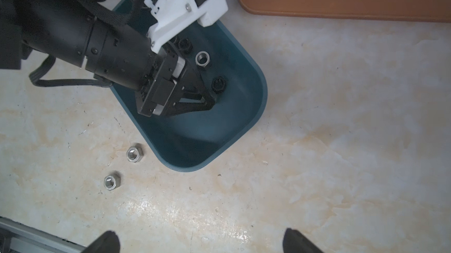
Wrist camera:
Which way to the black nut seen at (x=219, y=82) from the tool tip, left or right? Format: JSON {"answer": "right"}
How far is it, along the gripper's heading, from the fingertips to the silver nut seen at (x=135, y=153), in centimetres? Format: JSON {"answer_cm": 19.5}
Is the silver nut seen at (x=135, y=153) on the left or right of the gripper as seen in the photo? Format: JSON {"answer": "left"}
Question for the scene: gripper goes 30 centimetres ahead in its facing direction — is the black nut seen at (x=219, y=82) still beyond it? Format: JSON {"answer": false}
